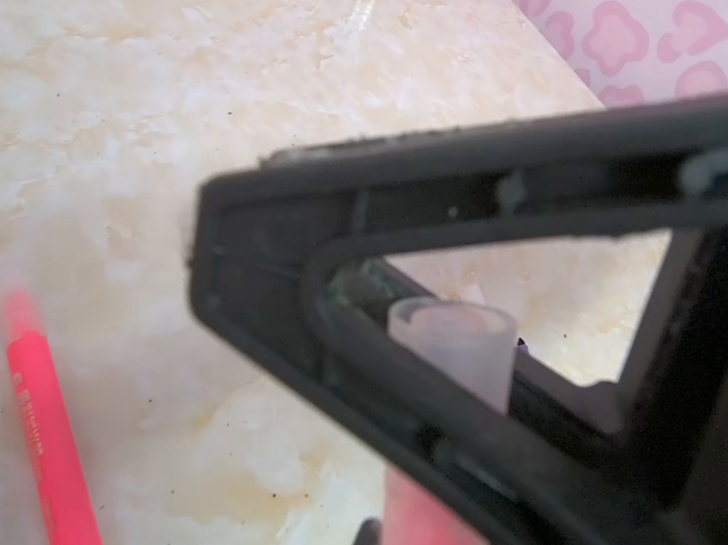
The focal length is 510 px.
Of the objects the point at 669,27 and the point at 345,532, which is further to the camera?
the point at 669,27

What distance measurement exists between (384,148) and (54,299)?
0.861 feet

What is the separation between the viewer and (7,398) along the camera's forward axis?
0.239 meters

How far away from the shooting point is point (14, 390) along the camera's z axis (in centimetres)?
23.7

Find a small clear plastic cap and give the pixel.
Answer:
(453, 346)

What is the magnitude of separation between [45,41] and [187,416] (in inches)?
9.51

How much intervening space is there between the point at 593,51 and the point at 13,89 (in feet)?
2.175

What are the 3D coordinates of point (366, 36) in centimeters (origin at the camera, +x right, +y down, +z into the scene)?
(0.5, -21.0, 48.4)

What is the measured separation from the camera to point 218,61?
15.34 inches

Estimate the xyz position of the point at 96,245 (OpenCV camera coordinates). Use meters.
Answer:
(-0.138, -0.014, 0.286)

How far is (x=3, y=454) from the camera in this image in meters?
0.228

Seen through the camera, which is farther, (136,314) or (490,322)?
(136,314)

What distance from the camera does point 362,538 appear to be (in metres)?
0.079

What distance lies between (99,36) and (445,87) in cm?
29.3

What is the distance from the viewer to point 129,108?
33.7 centimetres

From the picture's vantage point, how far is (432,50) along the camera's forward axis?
0.522 metres

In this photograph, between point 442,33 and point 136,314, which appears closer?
point 136,314

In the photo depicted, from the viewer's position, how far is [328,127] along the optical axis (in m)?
0.400
